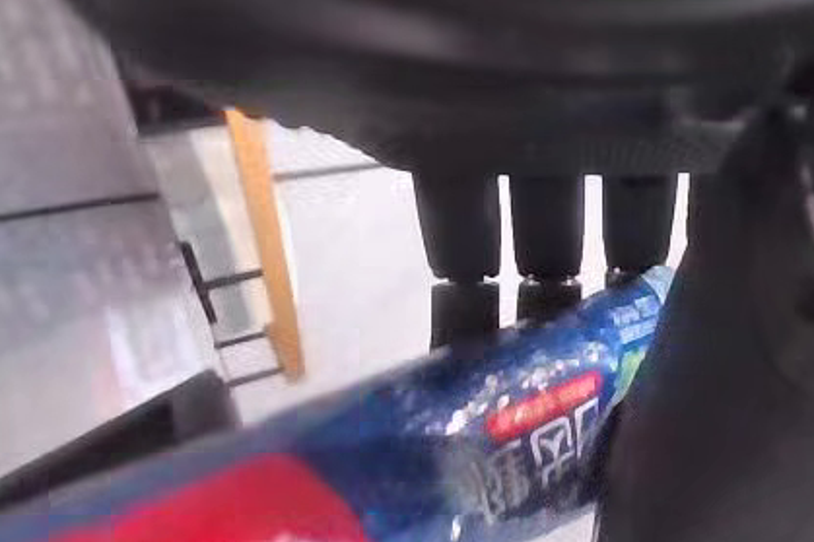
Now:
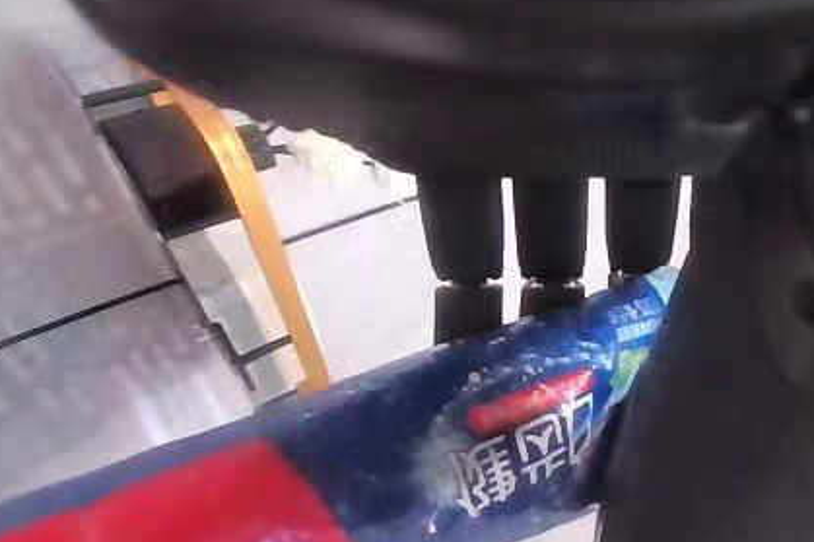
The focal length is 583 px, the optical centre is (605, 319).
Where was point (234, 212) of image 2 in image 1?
moved
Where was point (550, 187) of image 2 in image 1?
on the gripper
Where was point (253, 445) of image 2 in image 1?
on the gripper
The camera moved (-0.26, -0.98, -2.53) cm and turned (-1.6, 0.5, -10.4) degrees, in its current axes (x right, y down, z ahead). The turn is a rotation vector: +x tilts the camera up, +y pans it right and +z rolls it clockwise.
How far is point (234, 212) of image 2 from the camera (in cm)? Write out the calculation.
In image 1: it moved, so can't triangulate
Estimated depth: about 5.3 cm
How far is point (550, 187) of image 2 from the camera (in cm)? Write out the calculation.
In image 1: it moves with the camera, so can't triangulate
Estimated depth: about 11.9 cm
